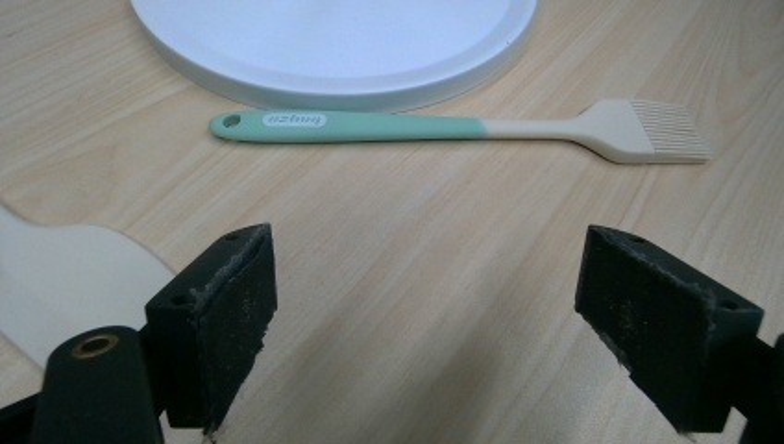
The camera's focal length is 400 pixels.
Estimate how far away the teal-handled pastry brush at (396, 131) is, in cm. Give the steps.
True size ≈ 20.4 cm
Edges: (209, 131), (698, 131)
Size in pixels = 698 − 209 = 489 px
Depth = focal length × true size / size in pixels = 400 × 20.4 / 489 = 16.7 cm
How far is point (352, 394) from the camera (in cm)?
11.7
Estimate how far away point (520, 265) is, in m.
0.141
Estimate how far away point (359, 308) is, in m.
0.130
